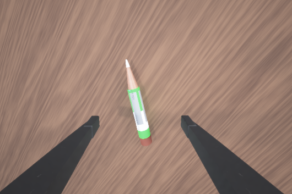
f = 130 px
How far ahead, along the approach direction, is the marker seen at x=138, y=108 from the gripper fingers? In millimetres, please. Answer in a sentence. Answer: The along-axis distance from the fingertips to the marker seen at x=138, y=108 works out to 12 millimetres.
